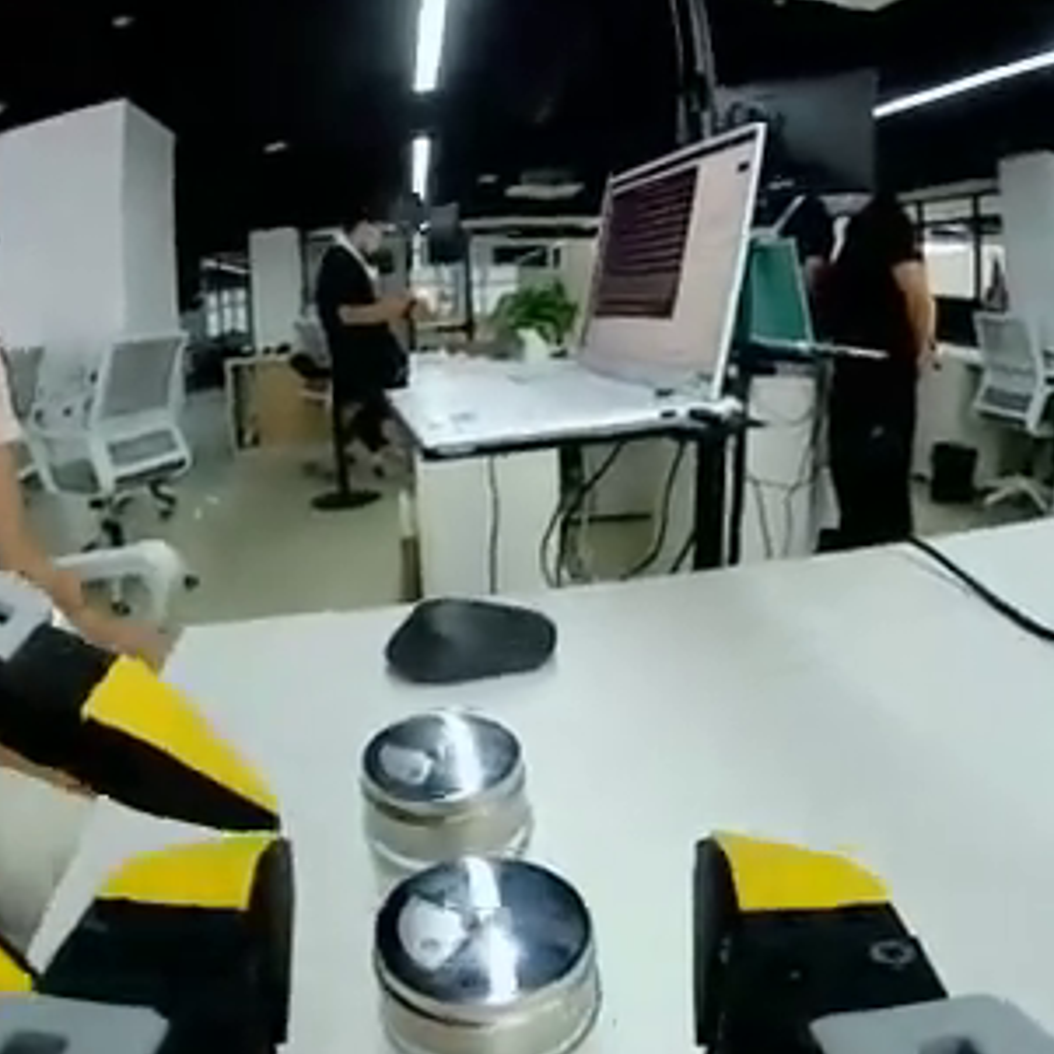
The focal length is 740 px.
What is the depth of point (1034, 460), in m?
2.963
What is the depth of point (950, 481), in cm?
320.0
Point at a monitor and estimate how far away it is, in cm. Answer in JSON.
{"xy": [677, 215], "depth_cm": 66.4}
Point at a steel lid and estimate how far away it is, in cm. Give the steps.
Pixel: (449, 761)
Edges: (361, 779), (520, 753)
Span in the image = √((520 - 361)² + (779 - 753)²) = 161 px
Physical span ≈ 4.2 cm
Distance = focal length × physical span / span in the image = 740 × 4.2 / 161 = 19.3 cm
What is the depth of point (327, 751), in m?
0.341
